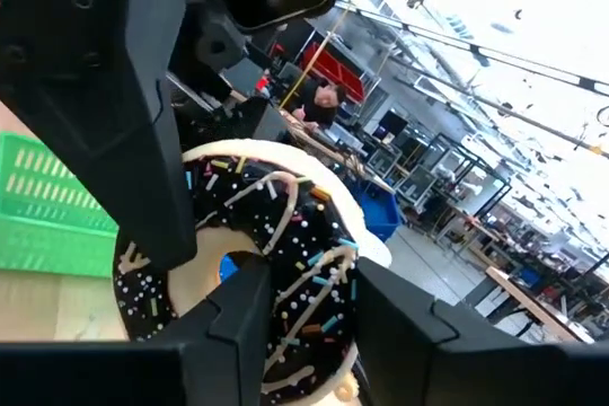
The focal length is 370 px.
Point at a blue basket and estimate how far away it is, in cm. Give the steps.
Location: (380, 209)
Edge pixels: (376, 198), (388, 238)
Apparent size = √((388 - 376)² + (238 - 198)²) = 42 px
Real size ≈ 36.9 cm
Depth = focal length · real size / apparent size = 370 · 36.9 / 42 = 325.1 cm
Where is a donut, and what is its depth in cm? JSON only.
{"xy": [275, 208], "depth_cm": 9.4}
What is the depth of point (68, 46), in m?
0.097
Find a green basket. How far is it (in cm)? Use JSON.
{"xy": [52, 226], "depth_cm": 24.8}
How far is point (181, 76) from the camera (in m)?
0.153
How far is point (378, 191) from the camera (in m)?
3.132
